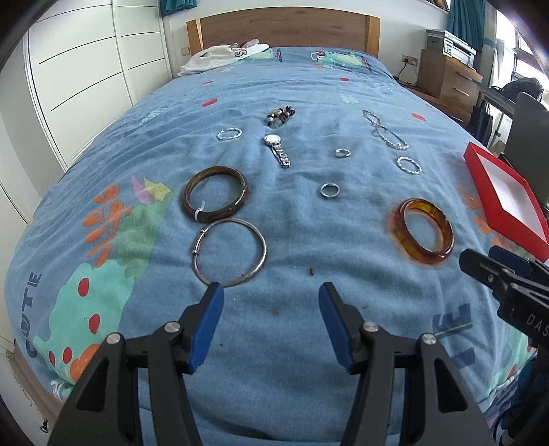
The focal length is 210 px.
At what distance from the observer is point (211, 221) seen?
205mm

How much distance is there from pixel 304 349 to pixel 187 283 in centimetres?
10.8

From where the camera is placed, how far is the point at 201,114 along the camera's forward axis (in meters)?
0.369

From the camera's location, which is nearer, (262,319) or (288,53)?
(262,319)

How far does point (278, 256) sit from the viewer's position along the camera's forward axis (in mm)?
177

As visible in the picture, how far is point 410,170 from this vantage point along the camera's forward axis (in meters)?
0.234

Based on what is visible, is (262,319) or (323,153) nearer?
(262,319)

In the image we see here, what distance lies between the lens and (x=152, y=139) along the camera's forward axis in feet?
1.052

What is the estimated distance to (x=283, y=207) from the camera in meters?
0.207

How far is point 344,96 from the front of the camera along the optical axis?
447 millimetres

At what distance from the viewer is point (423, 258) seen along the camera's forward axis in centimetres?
15.8

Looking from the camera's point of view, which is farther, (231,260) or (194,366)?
(231,260)

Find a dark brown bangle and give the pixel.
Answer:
[214,192]

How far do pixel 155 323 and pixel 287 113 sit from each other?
365 millimetres

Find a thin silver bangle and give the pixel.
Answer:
(229, 252)

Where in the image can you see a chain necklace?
(384, 132)

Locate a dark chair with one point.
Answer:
[528, 124]

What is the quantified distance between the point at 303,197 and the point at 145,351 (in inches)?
7.50

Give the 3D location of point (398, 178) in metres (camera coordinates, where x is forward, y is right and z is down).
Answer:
(0.222, 0.156, -0.064)

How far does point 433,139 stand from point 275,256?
1.356 feet

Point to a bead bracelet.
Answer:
(281, 114)

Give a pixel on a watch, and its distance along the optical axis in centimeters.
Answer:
(278,149), 27.1 centimeters

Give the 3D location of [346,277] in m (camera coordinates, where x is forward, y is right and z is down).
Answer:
(0.158, 0.059, 0.037)
